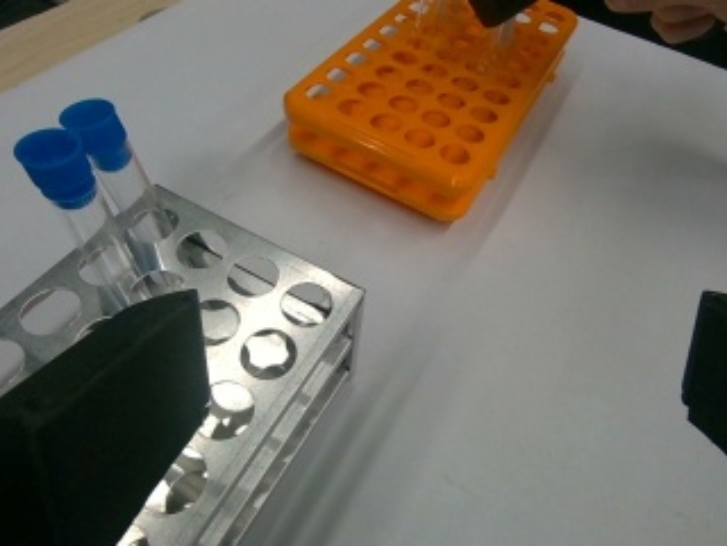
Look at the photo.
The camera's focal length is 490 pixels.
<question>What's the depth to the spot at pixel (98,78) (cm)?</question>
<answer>36.2</answer>
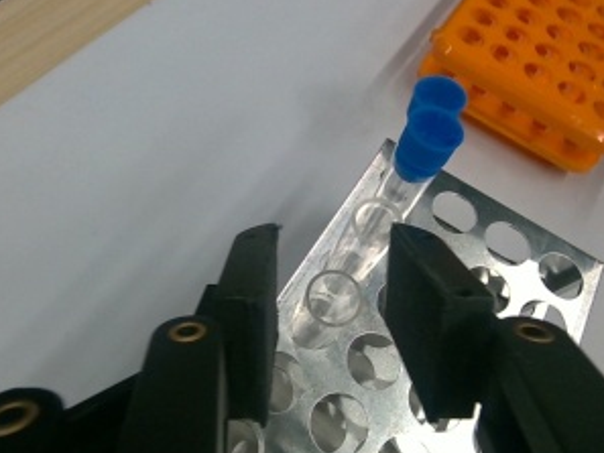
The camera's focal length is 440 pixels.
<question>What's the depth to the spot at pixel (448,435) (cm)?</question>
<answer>13.9</answer>
